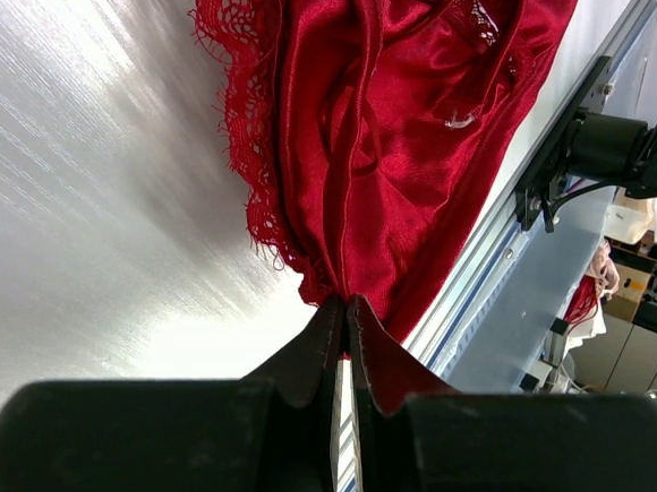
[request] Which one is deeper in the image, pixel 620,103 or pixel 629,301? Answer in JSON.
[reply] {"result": "pixel 629,301"}
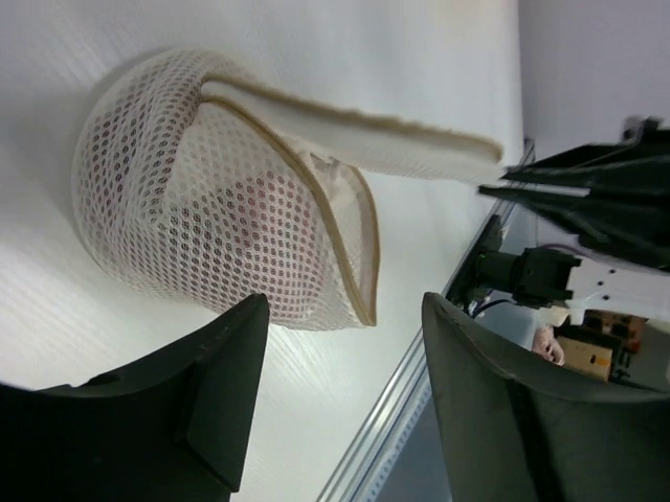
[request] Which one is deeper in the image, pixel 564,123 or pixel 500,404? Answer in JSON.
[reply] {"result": "pixel 564,123"}
